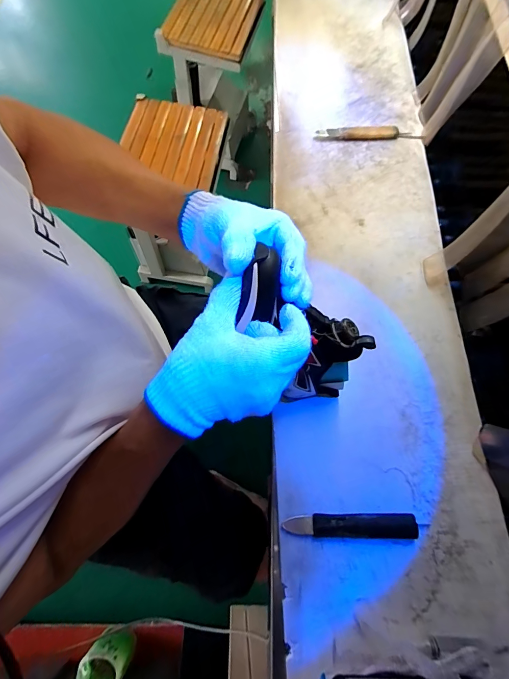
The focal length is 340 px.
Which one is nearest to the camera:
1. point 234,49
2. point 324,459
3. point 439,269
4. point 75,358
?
point 75,358

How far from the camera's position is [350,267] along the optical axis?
57.5 centimetres

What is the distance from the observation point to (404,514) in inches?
17.41

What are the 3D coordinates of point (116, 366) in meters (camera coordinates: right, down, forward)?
(-0.135, 0.027, 0.334)

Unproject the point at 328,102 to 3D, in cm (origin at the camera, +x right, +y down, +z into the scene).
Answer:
(15.3, -48.9, 70.5)

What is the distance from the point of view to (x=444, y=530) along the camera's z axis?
442mm

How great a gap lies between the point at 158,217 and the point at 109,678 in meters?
0.957

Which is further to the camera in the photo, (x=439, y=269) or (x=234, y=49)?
(x=234, y=49)

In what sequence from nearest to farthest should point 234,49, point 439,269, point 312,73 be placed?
point 439,269
point 312,73
point 234,49

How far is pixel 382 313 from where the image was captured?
0.548 m

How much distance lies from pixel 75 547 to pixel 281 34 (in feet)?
3.429

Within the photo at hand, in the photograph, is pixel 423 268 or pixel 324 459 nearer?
pixel 324 459

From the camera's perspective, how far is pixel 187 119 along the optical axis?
1.016 meters

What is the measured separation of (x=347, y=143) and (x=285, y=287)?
50.9 centimetres

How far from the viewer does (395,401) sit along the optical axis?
1.645ft

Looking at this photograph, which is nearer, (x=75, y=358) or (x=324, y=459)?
(x=75, y=358)

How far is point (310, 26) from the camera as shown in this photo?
80.4 centimetres

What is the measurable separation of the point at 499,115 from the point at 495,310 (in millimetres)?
604

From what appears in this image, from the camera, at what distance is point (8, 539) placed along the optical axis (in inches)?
9.27

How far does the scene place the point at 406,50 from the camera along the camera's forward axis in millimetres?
782

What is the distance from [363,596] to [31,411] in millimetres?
423

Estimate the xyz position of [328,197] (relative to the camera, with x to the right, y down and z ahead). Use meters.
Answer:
(0.136, -0.260, 0.625)
